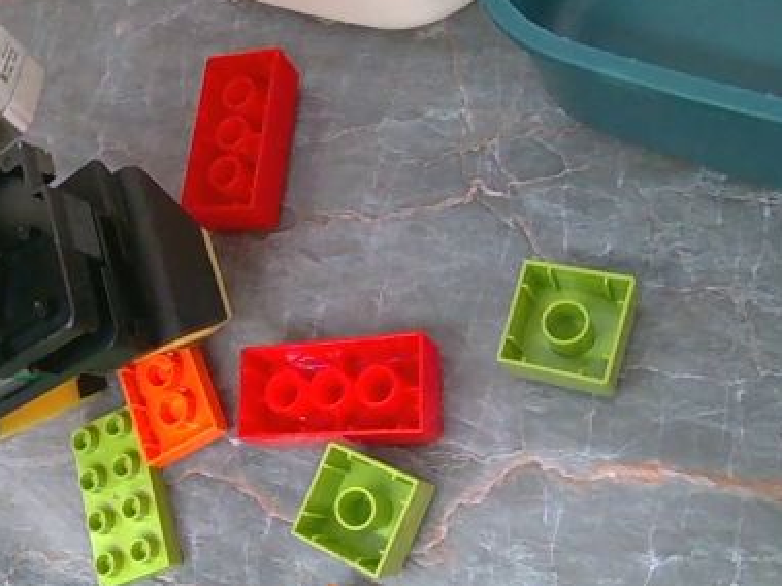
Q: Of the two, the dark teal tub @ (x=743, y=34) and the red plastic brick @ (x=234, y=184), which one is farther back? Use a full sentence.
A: Measured from the camera, the farther of the dark teal tub @ (x=743, y=34) and the red plastic brick @ (x=234, y=184) is the red plastic brick.
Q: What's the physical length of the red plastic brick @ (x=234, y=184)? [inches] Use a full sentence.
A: End to end, the red plastic brick @ (x=234, y=184) spans about 2.7 in.
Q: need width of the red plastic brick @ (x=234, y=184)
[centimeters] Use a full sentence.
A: Width-wise, the red plastic brick @ (x=234, y=184) comes in at 3.7 cm.
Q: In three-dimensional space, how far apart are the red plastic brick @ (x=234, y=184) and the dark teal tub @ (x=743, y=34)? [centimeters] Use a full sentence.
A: The direct distance between the red plastic brick @ (x=234, y=184) and the dark teal tub @ (x=743, y=34) works out to 17.0 cm.
